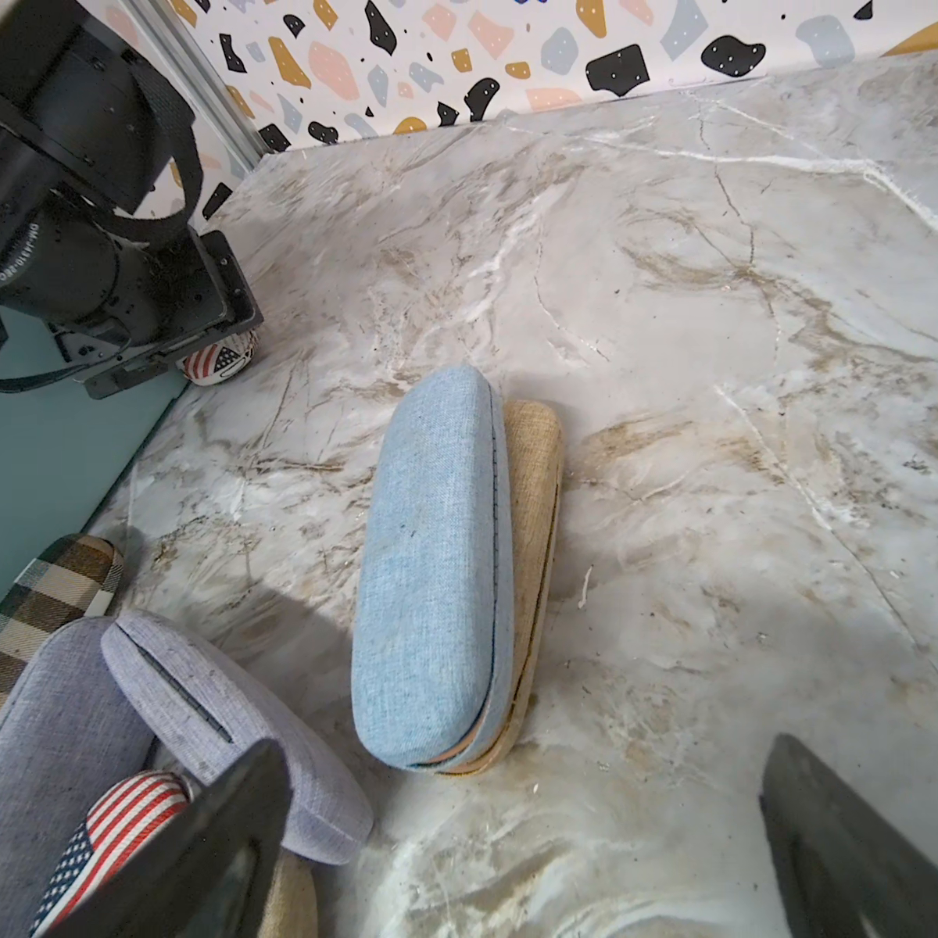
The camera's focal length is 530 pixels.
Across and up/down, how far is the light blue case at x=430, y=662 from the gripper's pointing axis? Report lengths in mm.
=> 32 to the left; 42 down
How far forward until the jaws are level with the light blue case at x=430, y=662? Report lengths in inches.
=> 2.5
